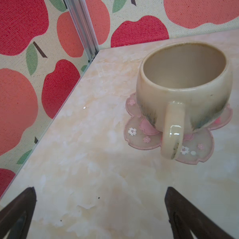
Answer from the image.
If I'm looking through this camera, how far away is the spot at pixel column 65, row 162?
roughly 22 centimeters
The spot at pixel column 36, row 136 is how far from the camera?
roughly 33 centimeters
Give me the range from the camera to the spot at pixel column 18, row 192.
roughly 21 centimeters
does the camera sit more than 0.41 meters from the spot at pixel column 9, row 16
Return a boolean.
false
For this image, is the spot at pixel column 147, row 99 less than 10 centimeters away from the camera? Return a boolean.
false
